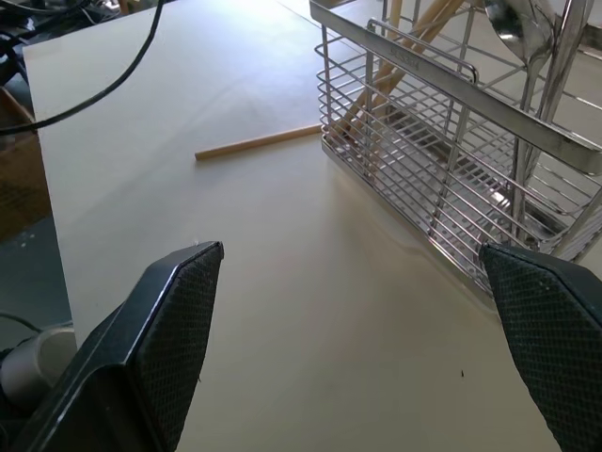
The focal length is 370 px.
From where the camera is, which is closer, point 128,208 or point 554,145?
point 554,145

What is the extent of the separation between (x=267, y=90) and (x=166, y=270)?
0.40 m

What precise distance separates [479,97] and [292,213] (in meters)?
0.18

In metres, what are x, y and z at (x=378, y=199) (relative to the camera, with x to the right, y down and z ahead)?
(0.069, -0.022, 0.309)

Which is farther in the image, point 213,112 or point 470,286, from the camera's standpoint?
point 213,112

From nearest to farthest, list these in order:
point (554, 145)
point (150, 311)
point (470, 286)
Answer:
1. point (150, 311)
2. point (554, 145)
3. point (470, 286)

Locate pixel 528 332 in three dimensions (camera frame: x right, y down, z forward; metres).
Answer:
(0.050, 0.023, 0.079)

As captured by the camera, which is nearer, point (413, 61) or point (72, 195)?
point (413, 61)

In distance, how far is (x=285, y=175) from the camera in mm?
346

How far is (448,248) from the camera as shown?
0.869 ft

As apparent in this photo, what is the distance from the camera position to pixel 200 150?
0.38 metres

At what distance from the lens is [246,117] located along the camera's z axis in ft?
1.34

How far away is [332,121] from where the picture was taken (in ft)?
1.05

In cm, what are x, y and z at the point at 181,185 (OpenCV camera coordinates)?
(-10.9, -3.8, 35.0)

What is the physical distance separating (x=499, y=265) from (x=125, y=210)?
321 millimetres

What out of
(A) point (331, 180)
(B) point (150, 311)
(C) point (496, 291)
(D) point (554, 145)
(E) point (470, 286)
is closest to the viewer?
(B) point (150, 311)

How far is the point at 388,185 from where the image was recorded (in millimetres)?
310

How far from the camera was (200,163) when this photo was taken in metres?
0.37

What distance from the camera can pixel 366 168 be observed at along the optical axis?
308 mm

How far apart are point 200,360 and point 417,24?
0.25 metres

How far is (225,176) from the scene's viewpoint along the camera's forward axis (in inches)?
13.85

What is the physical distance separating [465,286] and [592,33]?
0.516 ft

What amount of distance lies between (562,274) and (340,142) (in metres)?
0.28
